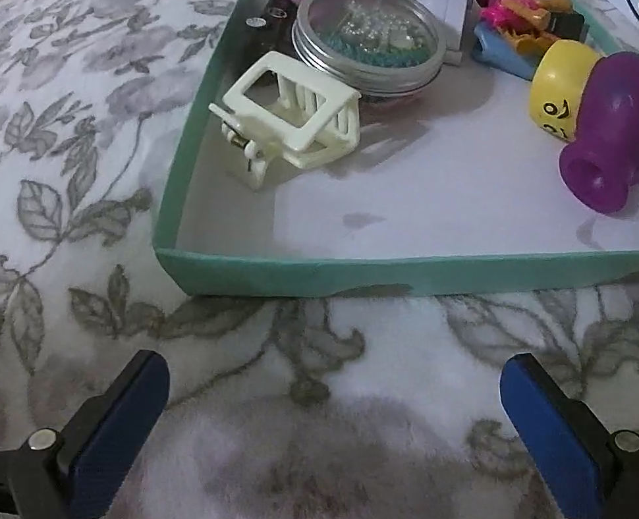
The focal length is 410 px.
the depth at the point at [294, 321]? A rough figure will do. 13 cm
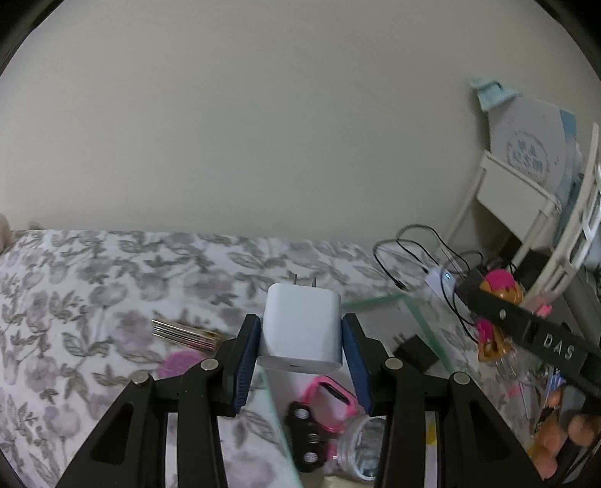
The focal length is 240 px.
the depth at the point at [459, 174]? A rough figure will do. 44 cm
